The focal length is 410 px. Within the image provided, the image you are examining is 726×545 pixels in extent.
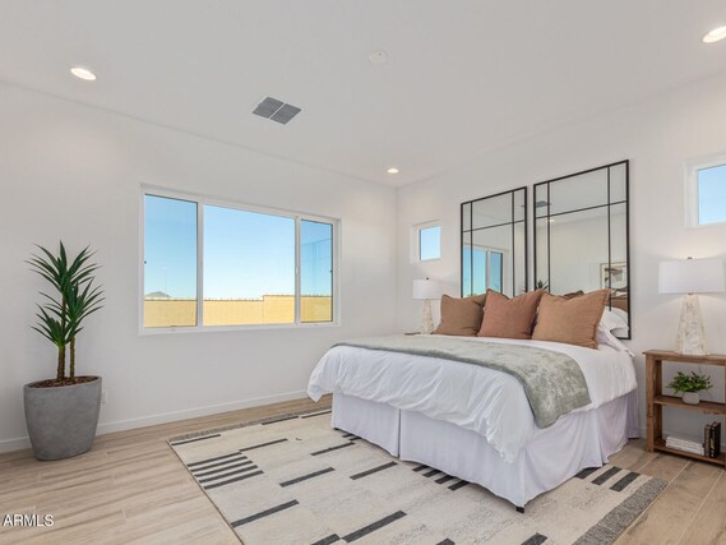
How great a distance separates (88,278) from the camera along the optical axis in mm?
3384

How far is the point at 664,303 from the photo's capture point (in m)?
3.04

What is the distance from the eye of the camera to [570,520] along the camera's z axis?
1985 millimetres

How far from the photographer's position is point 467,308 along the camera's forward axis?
3.92 metres

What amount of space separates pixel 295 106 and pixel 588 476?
11.2 ft

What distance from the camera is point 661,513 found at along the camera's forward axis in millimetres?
2033

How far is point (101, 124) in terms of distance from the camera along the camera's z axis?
3500 millimetres

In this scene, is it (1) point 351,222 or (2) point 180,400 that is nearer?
(2) point 180,400

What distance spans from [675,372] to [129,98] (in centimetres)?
474

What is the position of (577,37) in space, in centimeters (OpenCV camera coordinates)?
(132, -144, 247)

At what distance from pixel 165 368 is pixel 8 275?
1369mm

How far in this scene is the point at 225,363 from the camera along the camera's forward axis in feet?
13.5

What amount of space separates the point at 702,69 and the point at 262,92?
10.5 feet

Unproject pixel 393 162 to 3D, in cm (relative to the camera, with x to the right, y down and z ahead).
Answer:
(36, -128, 473)

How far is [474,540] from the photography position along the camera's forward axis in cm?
184

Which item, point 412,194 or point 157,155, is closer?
point 157,155

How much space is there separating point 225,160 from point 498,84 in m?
2.69

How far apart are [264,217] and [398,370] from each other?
8.72 feet

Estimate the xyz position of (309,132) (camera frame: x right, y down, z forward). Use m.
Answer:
(-0.51, -1.35, 3.92)

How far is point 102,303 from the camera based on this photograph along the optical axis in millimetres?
3433

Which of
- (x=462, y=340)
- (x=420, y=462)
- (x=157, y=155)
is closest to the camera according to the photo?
(x=420, y=462)

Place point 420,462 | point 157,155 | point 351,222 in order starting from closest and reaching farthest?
1. point 420,462
2. point 157,155
3. point 351,222

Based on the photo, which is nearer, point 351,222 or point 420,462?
point 420,462
